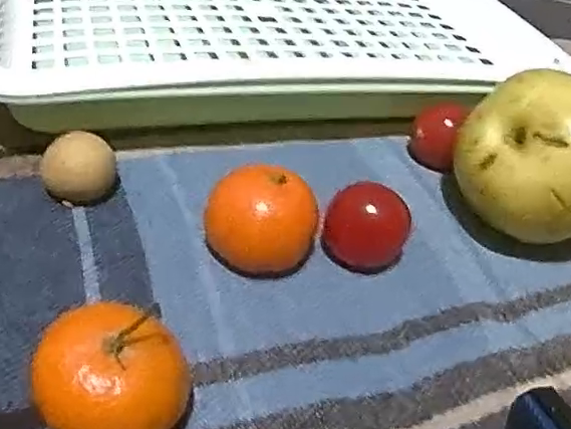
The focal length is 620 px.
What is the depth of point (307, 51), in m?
0.316
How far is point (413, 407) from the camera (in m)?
0.171
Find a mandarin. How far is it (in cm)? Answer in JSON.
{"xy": [108, 376], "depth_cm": 13.5}
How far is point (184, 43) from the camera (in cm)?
30.4
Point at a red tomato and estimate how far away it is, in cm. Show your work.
Pixel: (365, 222)
Edge pixels: (347, 267), (384, 186)
Size in the image = sqrt((384 - 347)**2 + (267 - 186)**2) = 89 px
True size ~ 3.0 cm
Depth = focal length * true size / size in the image = 620 * 3.0 / 89 = 20.9 cm
